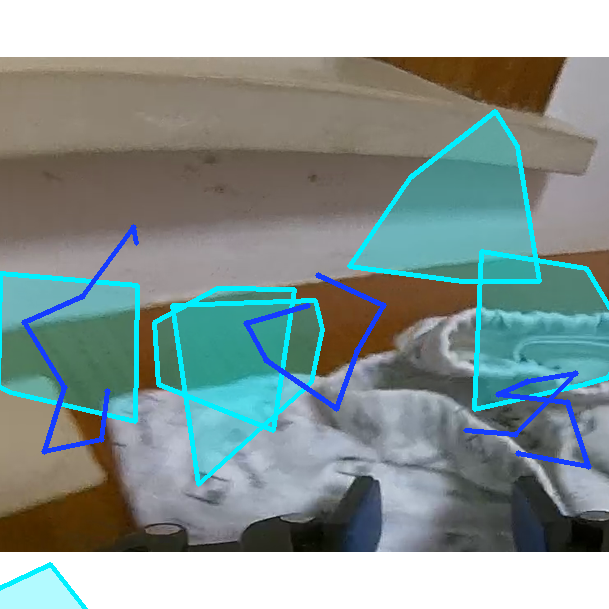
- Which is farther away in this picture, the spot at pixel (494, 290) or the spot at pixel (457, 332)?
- The spot at pixel (494, 290).
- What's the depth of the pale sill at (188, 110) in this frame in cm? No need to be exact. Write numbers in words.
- Nineteen centimetres.
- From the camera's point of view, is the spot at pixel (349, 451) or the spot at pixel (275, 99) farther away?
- The spot at pixel (275, 99).
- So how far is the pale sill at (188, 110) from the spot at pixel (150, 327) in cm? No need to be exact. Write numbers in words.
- Ten centimetres.
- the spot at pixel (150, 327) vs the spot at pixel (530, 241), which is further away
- The spot at pixel (530, 241).
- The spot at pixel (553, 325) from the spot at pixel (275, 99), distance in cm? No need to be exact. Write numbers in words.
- Twelve centimetres.
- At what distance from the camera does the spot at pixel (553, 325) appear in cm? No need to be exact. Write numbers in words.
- Eighteen centimetres.
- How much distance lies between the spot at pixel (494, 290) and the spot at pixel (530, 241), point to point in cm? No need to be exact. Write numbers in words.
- Nine centimetres.
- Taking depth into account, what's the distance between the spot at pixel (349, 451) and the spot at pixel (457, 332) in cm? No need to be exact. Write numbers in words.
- Five centimetres.
